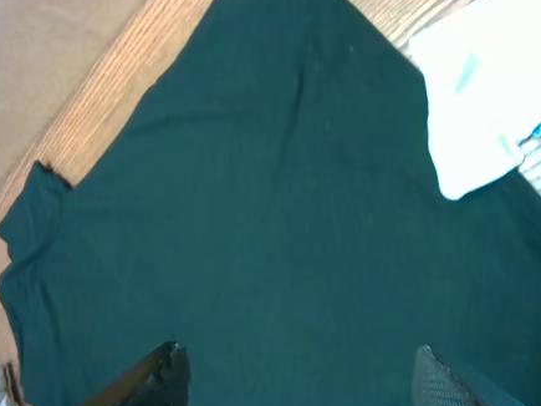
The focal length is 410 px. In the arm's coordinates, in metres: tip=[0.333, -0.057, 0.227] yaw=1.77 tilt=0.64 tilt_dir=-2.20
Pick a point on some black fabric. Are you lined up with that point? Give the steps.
Black fabric: pixel (258, 238)
Where the gripper would land if lowered straight down: (441, 272)
Offset right in the image: about -0.167 m
Offset up in the image: about 0.022 m
Image right, in the arm's axes = (cos(yaw), sin(yaw)) = (cos(1.77), sin(1.77)) = (-0.198, 0.980)
Image up, in the arm's axes = (-sin(yaw), cos(yaw)) = (-0.980, -0.198)
Move = offset right * image right + offset up * image up = -0.167 * (-0.198, 0.980) + 0.022 * (-0.980, -0.198) = (0.012, -0.168) m
Goal = tip + move = (0.333, -0.057) + (0.012, -0.168) = (0.345, -0.225) m
Distance to move = sqrt(0.012^2 + (-0.168)^2) = 0.168 m
Lined up (within 0.02 m)? 0.168 >= 0.02, so no
